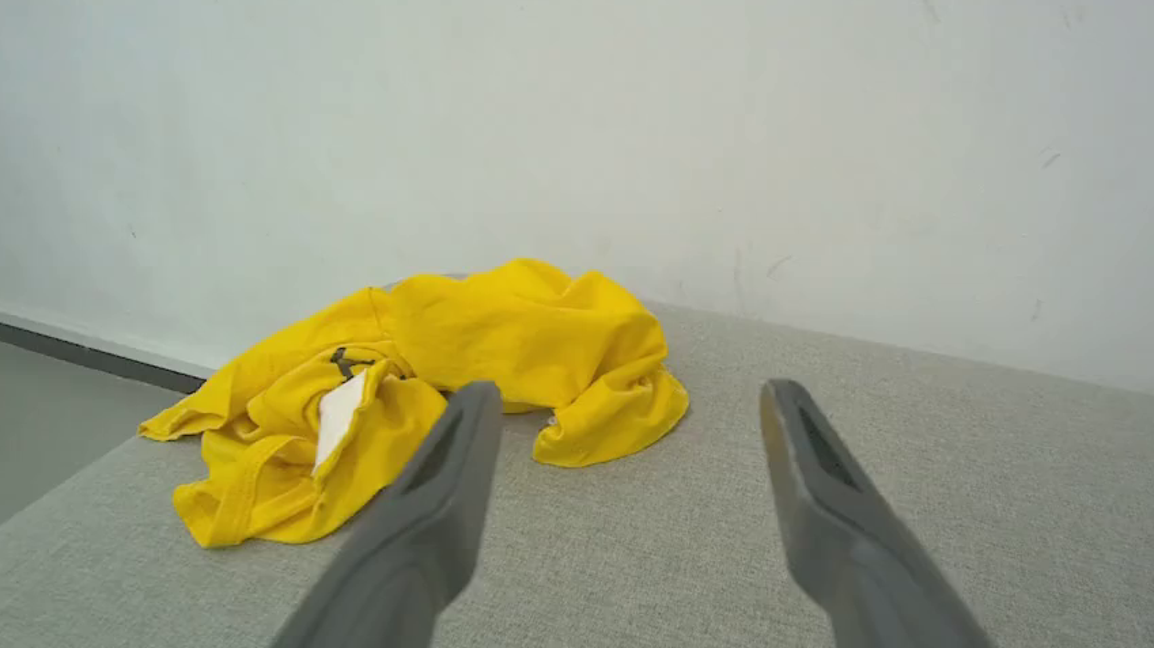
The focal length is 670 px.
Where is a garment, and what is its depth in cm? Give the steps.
Pixel: (528, 329)
Opposite edges: (201, 452), (660, 327)
Size in pixels = √((660 − 201)² + (452 − 327)²) = 476 px
True size ≈ 23.4 cm
Depth = focal length × true size / size in pixels = 670 × 23.4 / 476 = 32.9 cm
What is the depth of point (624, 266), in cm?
66.5
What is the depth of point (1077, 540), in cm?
29.0
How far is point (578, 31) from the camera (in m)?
0.577
